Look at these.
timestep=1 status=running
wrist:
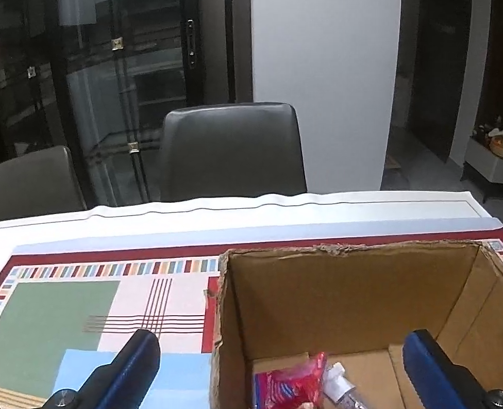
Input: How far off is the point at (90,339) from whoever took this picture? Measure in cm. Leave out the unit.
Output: 34.1
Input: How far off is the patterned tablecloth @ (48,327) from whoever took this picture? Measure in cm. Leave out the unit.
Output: 35.4
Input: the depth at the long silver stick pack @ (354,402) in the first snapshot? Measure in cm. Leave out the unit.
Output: 24.0
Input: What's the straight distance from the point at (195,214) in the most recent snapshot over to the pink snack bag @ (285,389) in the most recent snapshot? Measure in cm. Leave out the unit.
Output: 37.9
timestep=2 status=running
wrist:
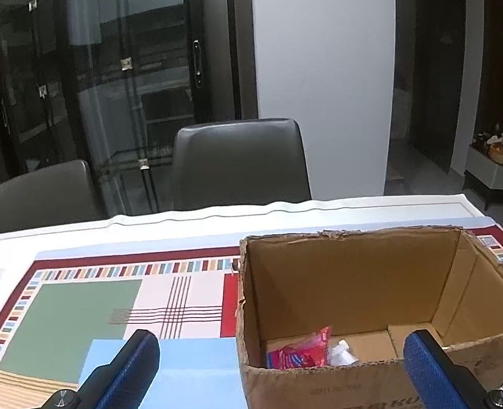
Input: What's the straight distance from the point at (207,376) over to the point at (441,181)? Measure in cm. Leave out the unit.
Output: 266.9
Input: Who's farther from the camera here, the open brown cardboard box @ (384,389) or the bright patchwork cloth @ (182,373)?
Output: bright patchwork cloth
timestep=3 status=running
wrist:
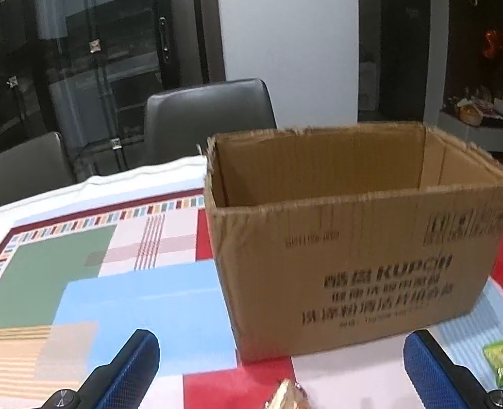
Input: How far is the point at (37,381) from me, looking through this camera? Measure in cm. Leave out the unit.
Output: 23.8
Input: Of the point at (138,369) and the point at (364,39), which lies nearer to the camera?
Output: point at (138,369)
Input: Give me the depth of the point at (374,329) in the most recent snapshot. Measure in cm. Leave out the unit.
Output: 23.6
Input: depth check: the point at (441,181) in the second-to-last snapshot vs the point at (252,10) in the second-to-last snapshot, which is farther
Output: point at (441,181) in the second-to-last snapshot
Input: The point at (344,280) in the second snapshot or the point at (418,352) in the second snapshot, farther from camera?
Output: point at (344,280) in the second snapshot
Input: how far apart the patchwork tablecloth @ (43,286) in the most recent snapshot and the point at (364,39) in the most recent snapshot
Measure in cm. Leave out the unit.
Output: 387.2
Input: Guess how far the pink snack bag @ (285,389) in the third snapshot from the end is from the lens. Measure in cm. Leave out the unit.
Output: 24.6
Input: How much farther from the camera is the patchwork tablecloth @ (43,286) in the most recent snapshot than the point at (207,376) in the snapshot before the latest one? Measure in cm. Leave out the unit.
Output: 5.0
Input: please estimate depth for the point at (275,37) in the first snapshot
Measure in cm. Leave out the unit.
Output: 110.8
